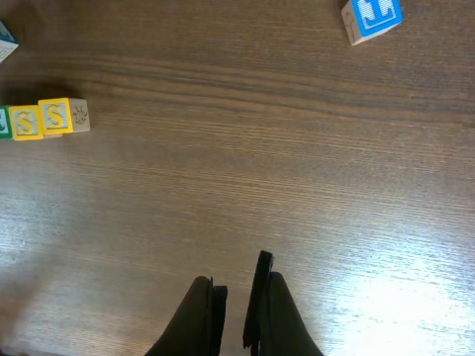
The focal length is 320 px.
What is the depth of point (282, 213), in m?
0.304
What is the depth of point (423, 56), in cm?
26.2
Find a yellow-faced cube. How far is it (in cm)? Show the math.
Pixel: (26, 115)
Edges: (25, 106), (27, 140)
Apparent size = √((27 − 25)² + (140 − 106)²) = 34 px
Actual size ≈ 3.0 cm
Depth = focal length × actual size / apparent size = 320 × 3.0 / 34 = 28.2 cm
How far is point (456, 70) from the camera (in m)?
0.261
